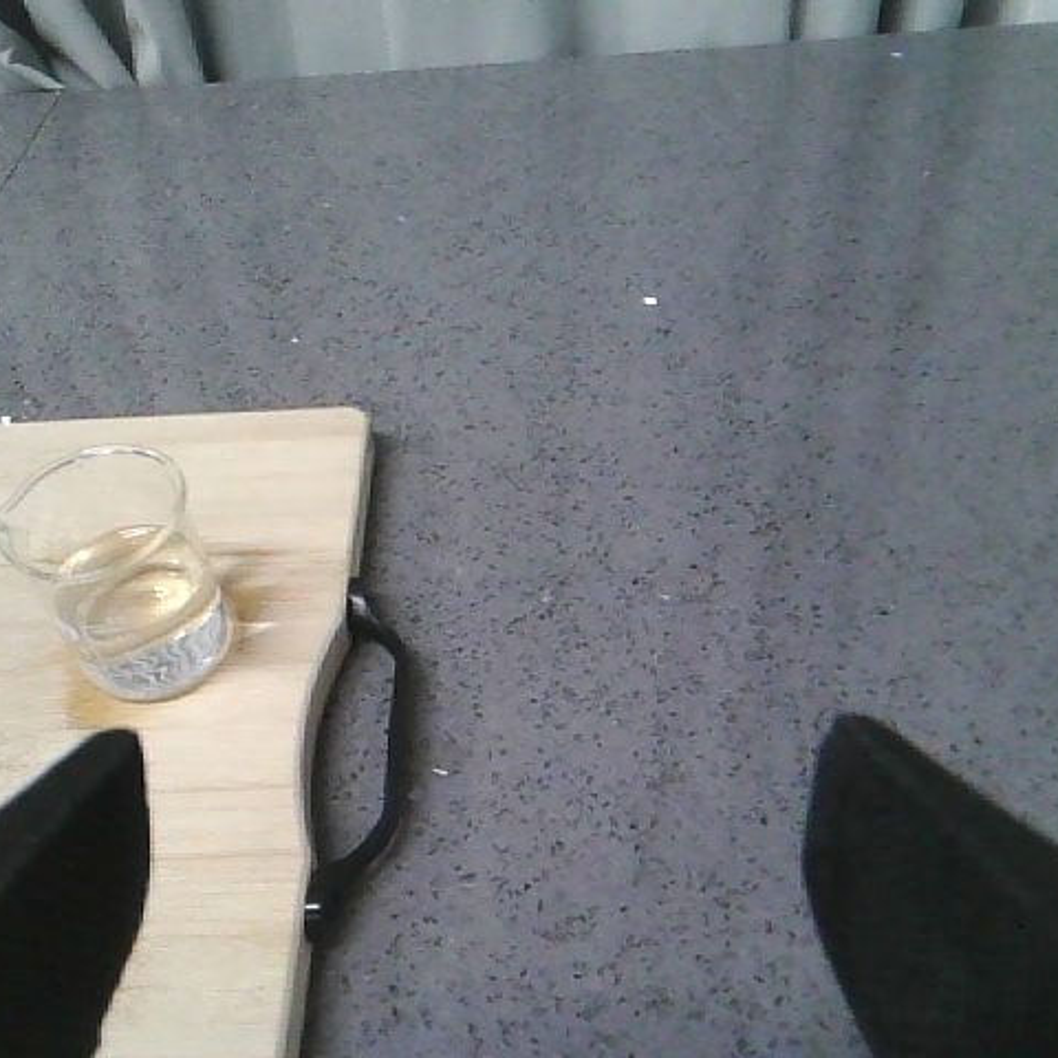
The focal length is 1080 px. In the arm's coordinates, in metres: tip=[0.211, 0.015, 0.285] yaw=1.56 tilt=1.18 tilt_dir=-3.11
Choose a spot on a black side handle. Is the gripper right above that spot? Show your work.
Black side handle: pixel (400, 717)
Going straight down, the gripper lands: below the image
Gap right in the image ≈ -0.044 m
Gap up in the image ≈ 0.126 m
Image right, in the arm's axes = (cos(yaw), sin(yaw)) = (cos(1.56), sin(1.56)) = (0.011, 1.000)
Image up, in the arm's axes = (-sin(yaw), cos(yaw)) = (-1.000, 0.011)
Move = gap right * image right + gap up * image up = -0.044 * (0.011, 1.000) + 0.126 * (-1.000, 0.011) = (-0.126, -0.043) m
Goal = tip + move = (0.211, 0.015) + (-0.126, -0.043) = (0.085, -0.028) m
Distance to move = sqrt((-0.126)^2 + (-0.043)^2) = 0.133 m
Lined up (within 0.02 m)? 0.133 >= 0.02, so no
